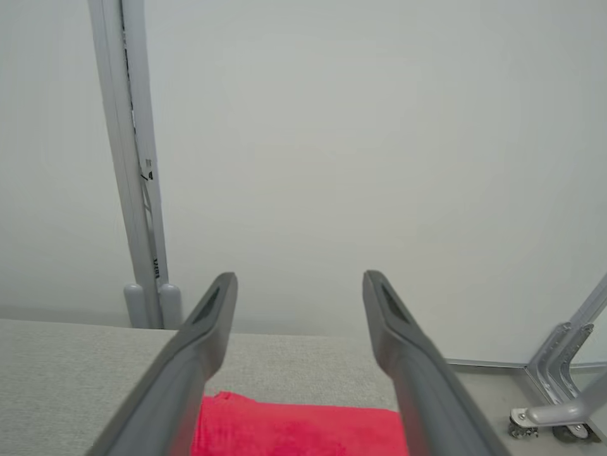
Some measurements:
Prompt: depth from camera for point (55,306)
[centimeters] A rough figure will do. Say it as you would aloud.
Response: Sixty-six centimetres

Prompt: What's the difference between how far point (473,207) is and how far point (260,422) is from the camera, in centimeters? A rough figure will do. Say it as you would aloud.
Response: Thirty-three centimetres

Prompt: At what distance from the camera does point (11,332) appear, in centimeters? A rough figure will do. Say it as you would aloud.
Response: Thirty-six centimetres

Prompt: Which is further off, point (440,284) or point (212,35)?
Response: Point (440,284)

Prompt: is point (561,202) closer than 100 centimetres to the camera
Answer yes or no.
Response: Yes

Prompt: How far do you reckon point (440,284) is from point (11,332), in centimeters? A rough figure will do. Say it as you would aloud.
Response: Seventy-three centimetres

